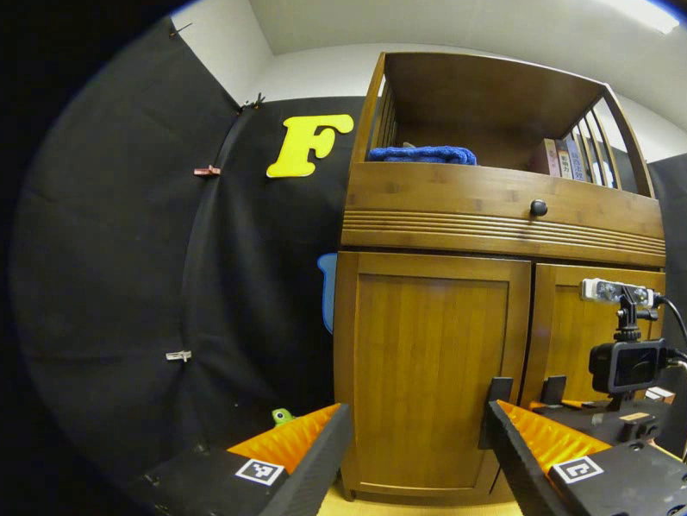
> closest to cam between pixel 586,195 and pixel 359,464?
Pixel 586,195.
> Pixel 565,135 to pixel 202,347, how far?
Around 151.7 centimetres.
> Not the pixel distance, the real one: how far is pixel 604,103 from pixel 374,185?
Around 78.6 centimetres.
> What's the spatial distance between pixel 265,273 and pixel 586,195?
Around 89.6 centimetres.
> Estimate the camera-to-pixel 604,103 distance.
Around 40.0 centimetres.
